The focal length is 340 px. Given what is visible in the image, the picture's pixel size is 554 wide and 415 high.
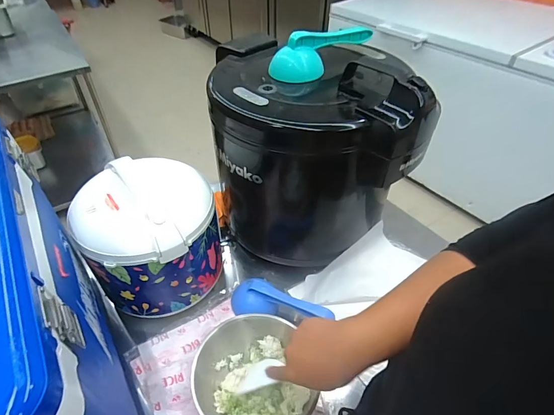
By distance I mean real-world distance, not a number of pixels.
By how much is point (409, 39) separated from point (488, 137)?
653 millimetres

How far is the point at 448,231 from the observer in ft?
6.317

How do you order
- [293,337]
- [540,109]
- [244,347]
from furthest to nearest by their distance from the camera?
[540,109] > [244,347] > [293,337]

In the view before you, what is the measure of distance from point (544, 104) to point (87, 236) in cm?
187.0

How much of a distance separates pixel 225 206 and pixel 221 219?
42mm

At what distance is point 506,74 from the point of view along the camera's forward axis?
5.245ft

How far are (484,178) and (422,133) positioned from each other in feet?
5.329

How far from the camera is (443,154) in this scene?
1918 millimetres

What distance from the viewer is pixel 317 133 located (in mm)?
519

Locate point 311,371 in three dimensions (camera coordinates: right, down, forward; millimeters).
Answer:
(41, 196, 404)

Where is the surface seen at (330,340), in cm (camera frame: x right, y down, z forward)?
(6.4, 15.9, 41.0)

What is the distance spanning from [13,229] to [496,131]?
198.7cm

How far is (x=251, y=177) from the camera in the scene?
1.961 ft

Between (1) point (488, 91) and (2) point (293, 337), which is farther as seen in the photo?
(1) point (488, 91)

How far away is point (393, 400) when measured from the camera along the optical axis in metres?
0.286

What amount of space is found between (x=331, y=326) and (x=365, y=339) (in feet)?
0.147

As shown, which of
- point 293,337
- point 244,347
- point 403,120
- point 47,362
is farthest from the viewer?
point 244,347

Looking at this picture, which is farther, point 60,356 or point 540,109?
point 540,109

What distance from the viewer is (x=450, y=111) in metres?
1.785

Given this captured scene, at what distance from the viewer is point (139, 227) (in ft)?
1.711

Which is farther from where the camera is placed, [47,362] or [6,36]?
[6,36]

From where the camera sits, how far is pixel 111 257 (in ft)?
1.667

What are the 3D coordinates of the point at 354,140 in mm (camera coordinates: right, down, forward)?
(113, -99, 522)
